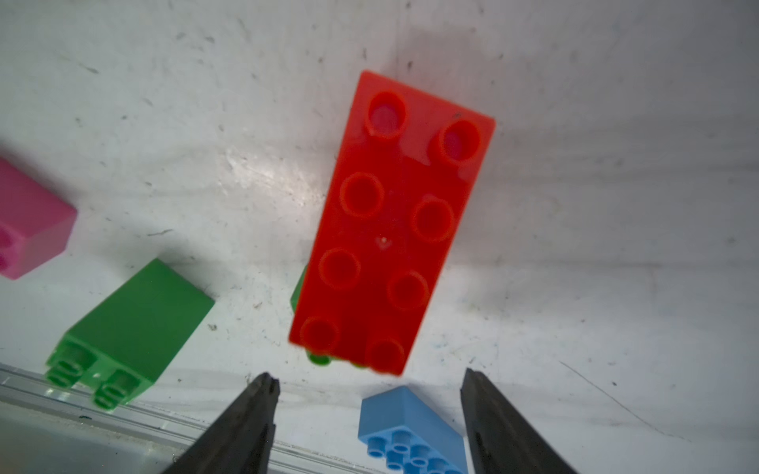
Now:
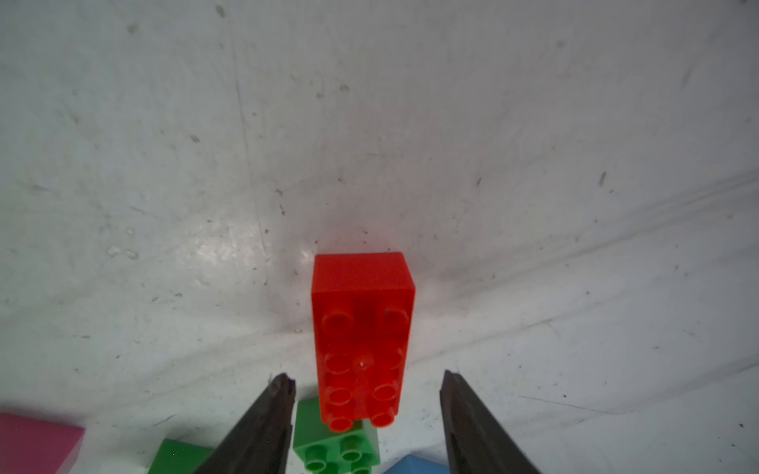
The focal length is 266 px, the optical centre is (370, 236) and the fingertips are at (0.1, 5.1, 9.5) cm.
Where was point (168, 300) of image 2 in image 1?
[196, 45]
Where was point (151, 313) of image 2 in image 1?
[173, 59]
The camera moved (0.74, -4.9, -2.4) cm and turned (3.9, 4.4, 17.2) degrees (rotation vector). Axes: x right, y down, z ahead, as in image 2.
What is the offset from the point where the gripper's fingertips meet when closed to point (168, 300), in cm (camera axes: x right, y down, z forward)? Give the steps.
In image 1: (196, 45)
Lens distortion: small
Without the rotation = (196, 45) rotated by (-3.9, -4.4, -17.2) degrees = (125, 123)
Shift in y = 123 - 300 = -177 px
Pixels from centre = 123 - 236 = -113 px
Depth = (focal length * move down - pixels from centre * move ahead) / shift = (266 * (-4.9) - (-113) * (-2.4)) / (-177) = (-1303.4 - 271.2) / (-177) = -1574.6 / (-177) = 8.9 cm
Right of the camera = (x - centre x) * depth / focal length = (168 - 370) * 8.9 / 266 = -6.8 cm
Down from the camera = (y - centre y) * depth / focal length = (300 - 236) * 8.9 / 266 = 2.1 cm
Offset = (right, down, depth) - fingertips = (-6.8, 2.1, 8.9) - (0.1, 5.1, 9.5) = (-6.9, -3.0, -0.6) cm
Between the fingers? no
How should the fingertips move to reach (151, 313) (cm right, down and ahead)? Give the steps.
In image 1: (173, 59)
Lens distortion: small
Without the rotation = (173, 59) rotated by (-3.9, -4.4, -17.2) degrees = (104, 143)
Shift in y = 143 - 313 = -170 px
Pixels from centre = 143 - 236 = -93 px
Depth = (focal length * move down - pixels from centre * move ahead) / shift = (266 * (-4.9) - (-93) * (-2.4)) / (-170) = (-1303.4 - 223.2) / (-170) = -1526.6 / (-170) = 9.0 cm
Right of the camera: about -7.3 cm
Down from the camera: about 2.4 cm
Offset = (right, down, depth) - fingertips = (-7.3, 2.4, 9.0) - (0.1, 5.1, 9.5) = (-7.4, -2.7, -0.5) cm
Between the fingers? no
